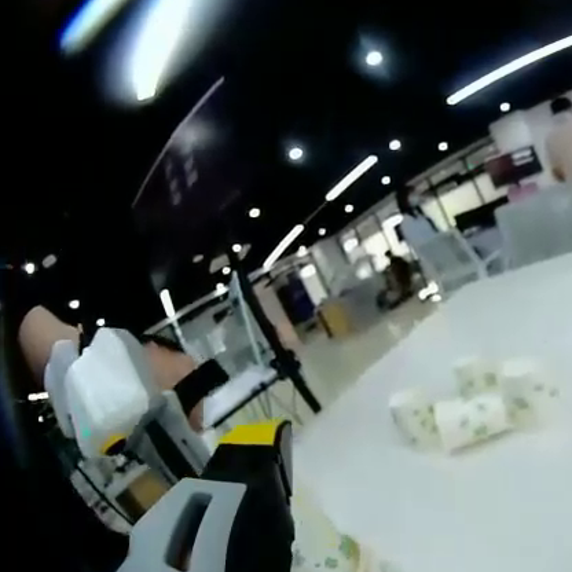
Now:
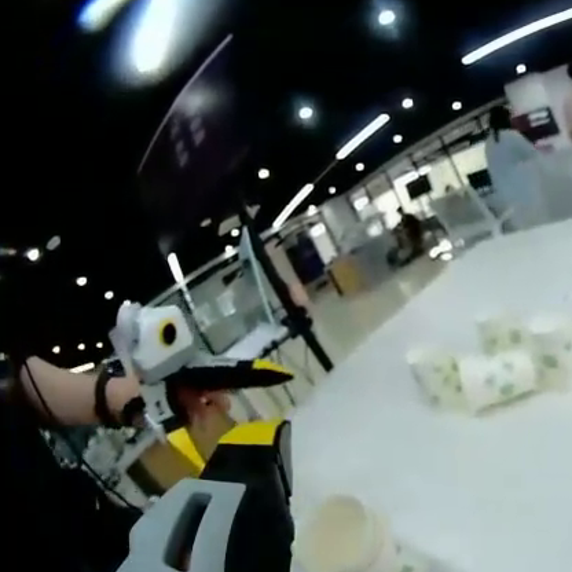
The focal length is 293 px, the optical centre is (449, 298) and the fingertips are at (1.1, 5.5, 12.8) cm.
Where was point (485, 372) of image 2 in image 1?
[459, 414]
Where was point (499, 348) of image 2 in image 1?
[475, 391]
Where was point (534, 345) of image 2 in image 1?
[505, 388]
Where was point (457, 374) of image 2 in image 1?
[433, 417]
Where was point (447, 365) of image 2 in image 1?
[424, 408]
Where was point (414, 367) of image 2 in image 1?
[395, 411]
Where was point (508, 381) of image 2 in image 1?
[481, 422]
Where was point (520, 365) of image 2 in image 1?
[493, 406]
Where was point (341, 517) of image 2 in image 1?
[328, 544]
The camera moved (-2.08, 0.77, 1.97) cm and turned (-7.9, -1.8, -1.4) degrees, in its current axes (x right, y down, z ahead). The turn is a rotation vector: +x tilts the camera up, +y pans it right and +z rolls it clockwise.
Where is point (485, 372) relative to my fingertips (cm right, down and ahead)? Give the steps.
Match in image 1: (459, 414)
Lens distortion: small
With the camera's turn undone = (459, 414) rotated by (7.9, 1.8, 1.4) degrees = (465, 370)
Disparity in x = 465 - 485 = -20 px
Pixels from centre = 465 - 449 = 16 px
Depth = (focal length * move right - pixels from centre * move ahead) / disparity = (293 * (-2.08) - 16 * 1.97) / (-20) = (-609.44 - 31.52) / (-20) = -640.96 / (-20) = 32.0 cm
Right of the camera ≈ 4.0 cm
Down from the camera ≈ 8.3 cm
From the fingertips = (right, down, depth) - fingertips = (4.0, 8.3, 32.0) - (1.1, 5.5, 12.8) = (2.9, 2.8, 19.2) cm
Between the fingers? no
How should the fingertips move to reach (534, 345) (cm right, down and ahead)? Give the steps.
Match in image 1: (505, 388)
Lens distortion: small
With the camera's turn undone = (505, 388) rotated by (7.9, 1.8, 1.4) degrees = (511, 347)
Disparity in x = 511 - 534 = -23 px
Pixels from centre = 511 - 449 = 62 px
Depth = (focal length * move right - pixels from centre * move ahead) / disparity = (293 * (-2.08) - 62 * 1.97) / (-23) = (-609.44 - 122.14) / (-23) = -731.58 / (-23) = 31.8 cm
Right of the camera ≈ 9.5 cm
Down from the camera ≈ 5.4 cm
From the fingertips = (right, down, depth) - fingertips = (9.5, 5.4, 31.8) - (1.1, 5.5, 12.8) = (8.4, -0.1, 19.0) cm
Between the fingers? no
